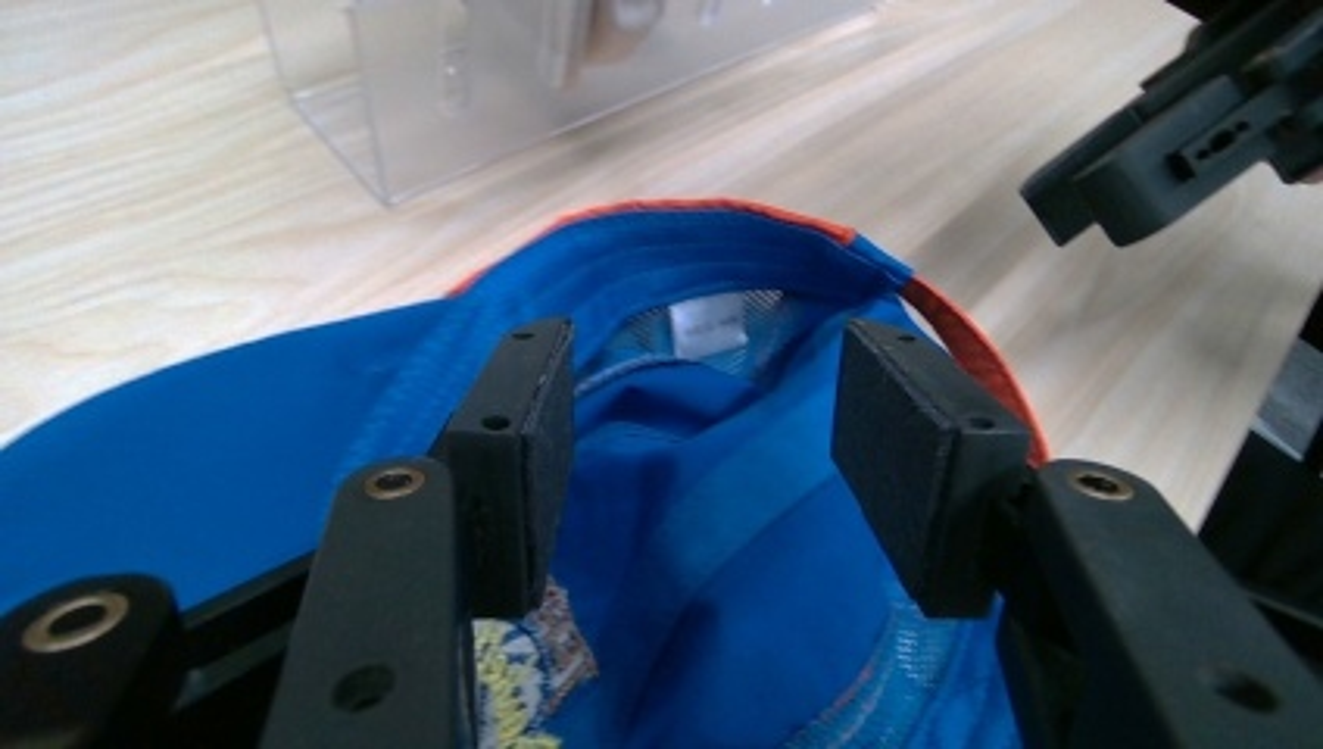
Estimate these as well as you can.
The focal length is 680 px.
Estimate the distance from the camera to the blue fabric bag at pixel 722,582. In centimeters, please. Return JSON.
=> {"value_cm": 11.2}
